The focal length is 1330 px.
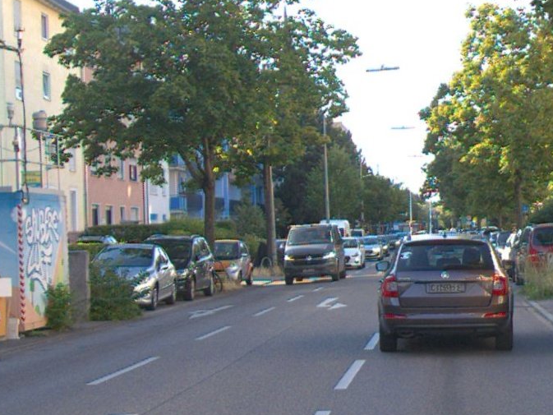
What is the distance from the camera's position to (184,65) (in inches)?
1530

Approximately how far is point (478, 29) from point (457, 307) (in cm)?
3583

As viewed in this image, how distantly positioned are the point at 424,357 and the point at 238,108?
85.2 feet

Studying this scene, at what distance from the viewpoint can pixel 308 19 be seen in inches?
1691

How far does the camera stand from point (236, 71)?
130 ft

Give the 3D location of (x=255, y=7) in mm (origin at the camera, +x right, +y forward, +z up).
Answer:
(-612, 42442, 6007)

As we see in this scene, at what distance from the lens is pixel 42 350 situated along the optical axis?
2101 cm

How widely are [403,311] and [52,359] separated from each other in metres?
5.61

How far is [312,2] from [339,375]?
92.6ft

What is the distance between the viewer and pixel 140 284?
96.2ft

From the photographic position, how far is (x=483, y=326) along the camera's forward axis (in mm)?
15707

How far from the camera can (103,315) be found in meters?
28.4

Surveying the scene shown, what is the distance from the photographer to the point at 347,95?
134 feet

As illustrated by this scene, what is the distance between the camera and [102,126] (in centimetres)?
4024

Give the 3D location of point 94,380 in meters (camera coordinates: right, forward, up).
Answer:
(-2.00, 15.22, -1.84)

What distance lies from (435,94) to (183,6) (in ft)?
53.2

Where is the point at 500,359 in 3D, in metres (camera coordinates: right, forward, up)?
(2.63, 15.50, -1.72)
